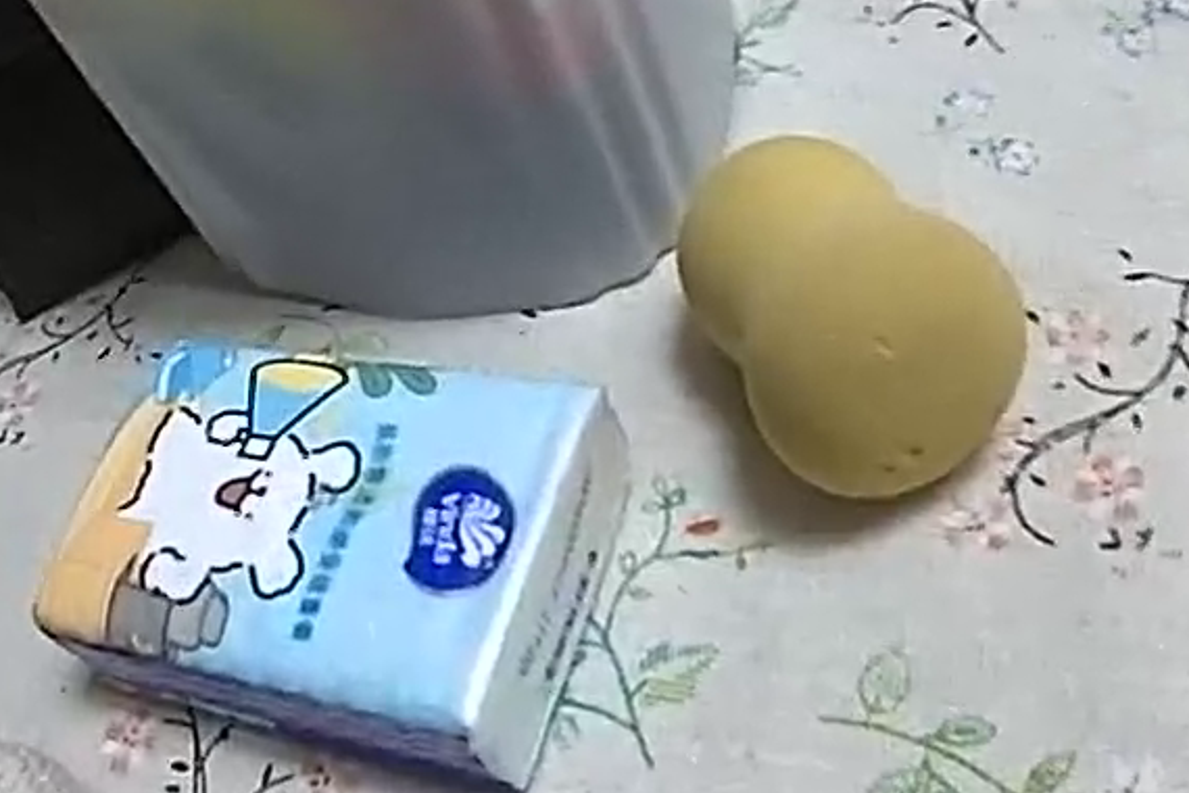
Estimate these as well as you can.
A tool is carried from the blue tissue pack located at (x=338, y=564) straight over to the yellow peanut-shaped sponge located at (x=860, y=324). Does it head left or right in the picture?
right
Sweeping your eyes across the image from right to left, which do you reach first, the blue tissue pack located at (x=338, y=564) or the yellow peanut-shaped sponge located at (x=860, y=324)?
the yellow peanut-shaped sponge
